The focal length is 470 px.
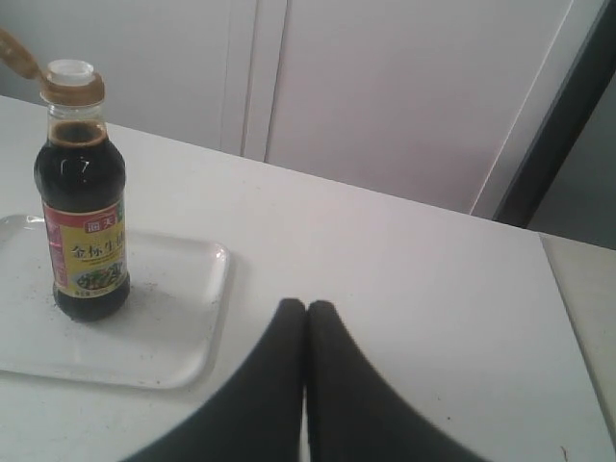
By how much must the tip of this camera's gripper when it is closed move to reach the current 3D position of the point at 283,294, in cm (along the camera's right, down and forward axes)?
(-2.5, 6.0, 40.2)

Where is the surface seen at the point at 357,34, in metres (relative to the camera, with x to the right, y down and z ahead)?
(0.108, -0.375, 1.014)

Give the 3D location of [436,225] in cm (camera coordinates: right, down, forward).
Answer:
(18.5, 2.2, 67.6)

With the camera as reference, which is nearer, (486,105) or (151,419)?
(151,419)

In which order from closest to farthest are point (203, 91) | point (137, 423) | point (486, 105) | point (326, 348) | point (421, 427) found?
point (421, 427) → point (326, 348) → point (137, 423) → point (486, 105) → point (203, 91)

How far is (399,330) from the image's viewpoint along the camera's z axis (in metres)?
0.507

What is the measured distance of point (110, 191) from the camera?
1.248 feet

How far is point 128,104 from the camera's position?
127.1 cm

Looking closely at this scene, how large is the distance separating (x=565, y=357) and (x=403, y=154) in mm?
690

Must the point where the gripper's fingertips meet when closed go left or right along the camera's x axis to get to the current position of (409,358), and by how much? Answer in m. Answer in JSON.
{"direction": "right", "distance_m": 0.104}

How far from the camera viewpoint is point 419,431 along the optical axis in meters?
0.066

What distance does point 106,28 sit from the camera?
3.815 ft

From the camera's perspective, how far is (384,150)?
1.145m

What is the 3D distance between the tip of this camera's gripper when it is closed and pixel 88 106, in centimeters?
29.2

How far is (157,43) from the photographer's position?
1157mm

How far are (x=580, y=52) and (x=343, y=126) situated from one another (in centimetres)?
50.2

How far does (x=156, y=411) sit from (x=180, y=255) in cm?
18.9

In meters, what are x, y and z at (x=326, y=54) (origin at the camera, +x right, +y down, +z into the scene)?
(0.044, -0.345, 1.053)

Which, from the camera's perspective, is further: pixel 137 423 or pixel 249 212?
pixel 249 212

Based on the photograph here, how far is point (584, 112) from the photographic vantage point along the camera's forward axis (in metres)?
0.969

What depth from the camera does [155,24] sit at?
1133 mm

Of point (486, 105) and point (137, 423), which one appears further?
point (486, 105)

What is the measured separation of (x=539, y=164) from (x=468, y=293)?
61.4cm

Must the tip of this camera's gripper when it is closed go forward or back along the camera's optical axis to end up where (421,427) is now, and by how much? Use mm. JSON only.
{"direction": "back", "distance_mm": 52}

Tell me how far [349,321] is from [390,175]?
2.376ft

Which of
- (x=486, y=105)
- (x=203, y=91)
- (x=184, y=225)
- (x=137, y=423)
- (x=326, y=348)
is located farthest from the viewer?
(x=203, y=91)

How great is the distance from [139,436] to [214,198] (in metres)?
0.331
